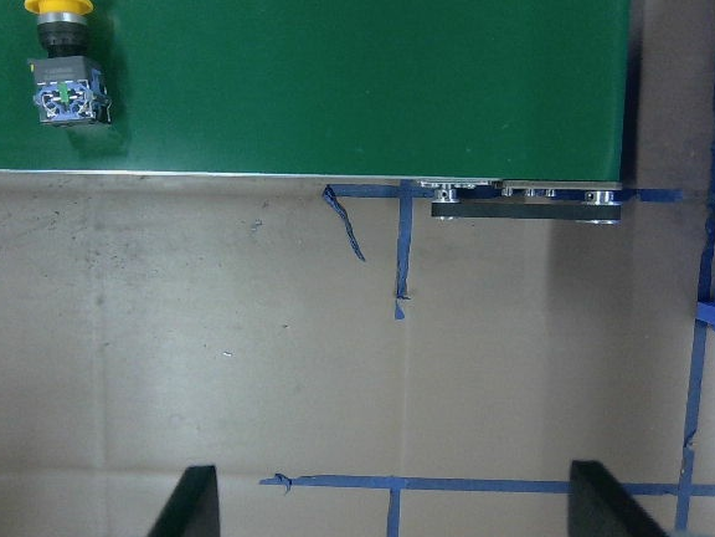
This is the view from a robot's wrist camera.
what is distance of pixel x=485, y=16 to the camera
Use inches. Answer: About 14.7 inches.
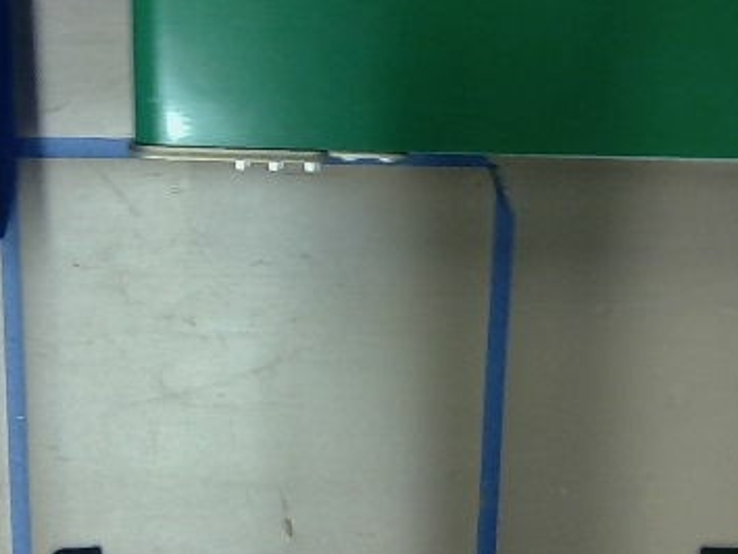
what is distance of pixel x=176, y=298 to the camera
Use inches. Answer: About 18.7 inches.
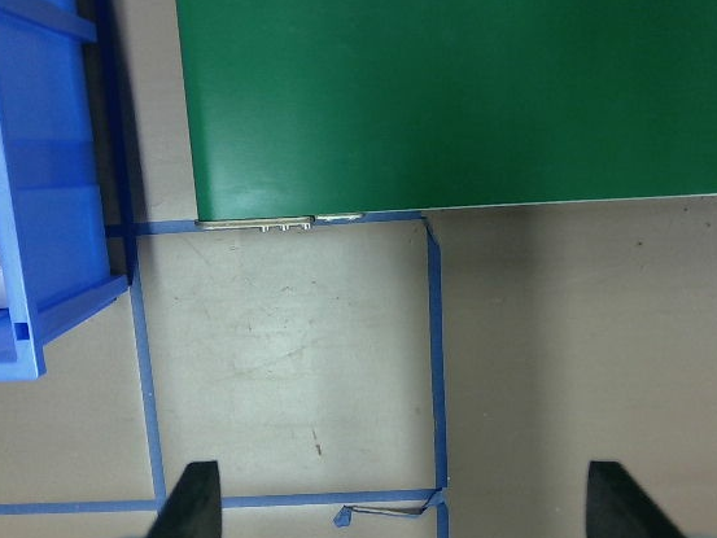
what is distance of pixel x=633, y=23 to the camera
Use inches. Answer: About 14.7 inches.
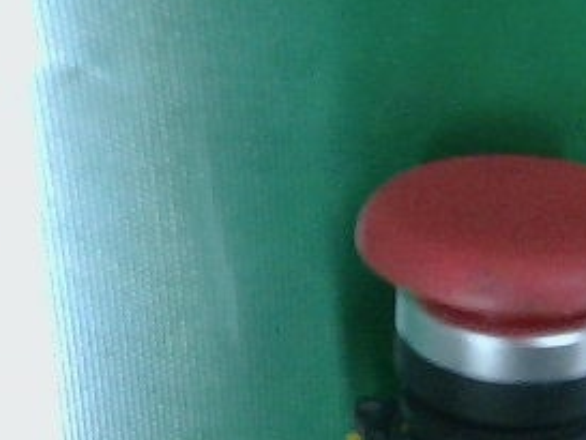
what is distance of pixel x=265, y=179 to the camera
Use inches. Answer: About 5.8 inches.
